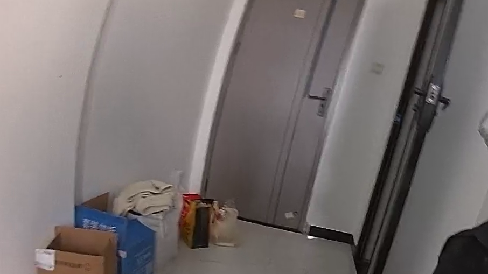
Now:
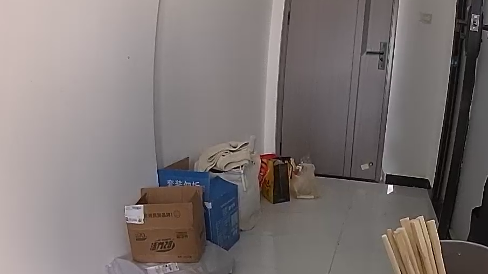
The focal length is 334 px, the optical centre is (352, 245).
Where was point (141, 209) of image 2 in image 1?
[52, 254]
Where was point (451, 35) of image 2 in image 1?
[398, 90]
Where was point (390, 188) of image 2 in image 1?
[312, 240]
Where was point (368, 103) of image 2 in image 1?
[302, 150]
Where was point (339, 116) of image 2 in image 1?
[270, 159]
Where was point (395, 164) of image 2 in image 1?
[320, 216]
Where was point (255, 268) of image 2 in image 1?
out of view
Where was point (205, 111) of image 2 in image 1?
[133, 142]
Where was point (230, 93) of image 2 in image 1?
[163, 123]
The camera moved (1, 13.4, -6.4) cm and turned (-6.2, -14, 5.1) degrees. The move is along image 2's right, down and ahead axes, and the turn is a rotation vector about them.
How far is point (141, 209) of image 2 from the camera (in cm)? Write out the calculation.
Same point in image 1: (52, 254)
Lens distortion: too large to triangulate
Depth: about 93.3 cm
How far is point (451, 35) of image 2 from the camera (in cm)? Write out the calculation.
Same point in image 1: (398, 90)
Lens distortion: too large to triangulate
Depth: about 200.1 cm
